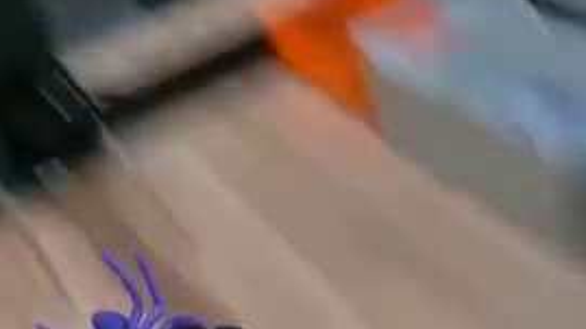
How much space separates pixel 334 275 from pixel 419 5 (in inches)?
9.24

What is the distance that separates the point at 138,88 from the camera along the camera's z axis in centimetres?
67.8

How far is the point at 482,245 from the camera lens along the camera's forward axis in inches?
19.02

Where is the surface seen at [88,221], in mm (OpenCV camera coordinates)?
(-165, 45, 551)

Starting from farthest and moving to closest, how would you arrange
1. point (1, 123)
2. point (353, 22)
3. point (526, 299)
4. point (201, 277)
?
point (353, 22)
point (1, 123)
point (201, 277)
point (526, 299)

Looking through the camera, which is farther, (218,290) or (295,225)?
(295,225)

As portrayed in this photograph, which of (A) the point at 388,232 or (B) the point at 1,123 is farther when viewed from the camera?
(B) the point at 1,123

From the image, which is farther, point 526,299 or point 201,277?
point 201,277

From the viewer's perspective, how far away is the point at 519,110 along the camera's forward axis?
582 millimetres

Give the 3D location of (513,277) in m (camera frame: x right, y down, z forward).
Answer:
(0.131, 0.070, 0.459)

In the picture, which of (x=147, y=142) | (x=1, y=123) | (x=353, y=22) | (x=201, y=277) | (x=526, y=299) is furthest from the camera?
(x=353, y=22)

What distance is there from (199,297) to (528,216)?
216mm

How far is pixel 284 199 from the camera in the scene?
0.542 metres

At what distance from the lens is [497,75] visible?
619mm

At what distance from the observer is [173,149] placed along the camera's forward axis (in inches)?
24.14

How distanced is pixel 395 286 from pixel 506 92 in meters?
0.215

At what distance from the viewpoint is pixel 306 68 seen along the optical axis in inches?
25.70

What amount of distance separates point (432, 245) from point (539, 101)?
0.552 feet

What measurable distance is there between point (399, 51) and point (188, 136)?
0.188m

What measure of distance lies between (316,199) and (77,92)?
26.3cm

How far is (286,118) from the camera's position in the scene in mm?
627

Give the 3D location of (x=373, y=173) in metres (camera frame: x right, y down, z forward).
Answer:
(0.058, 0.008, 0.554)

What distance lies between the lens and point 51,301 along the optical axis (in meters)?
0.485
